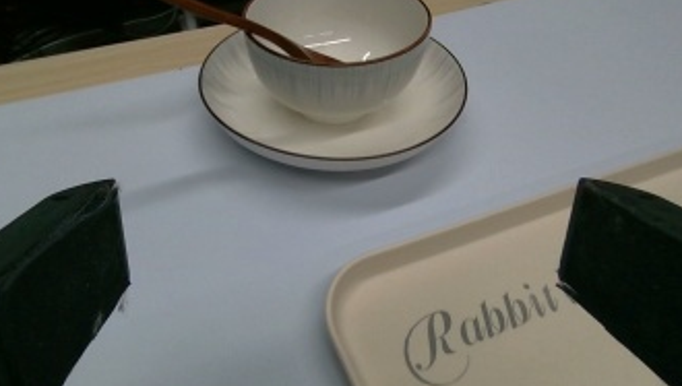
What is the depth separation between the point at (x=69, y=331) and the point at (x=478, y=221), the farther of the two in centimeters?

17.5 centimetres

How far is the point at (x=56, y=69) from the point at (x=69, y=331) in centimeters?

40.9 centimetres

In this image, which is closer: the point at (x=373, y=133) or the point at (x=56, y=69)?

the point at (x=373, y=133)

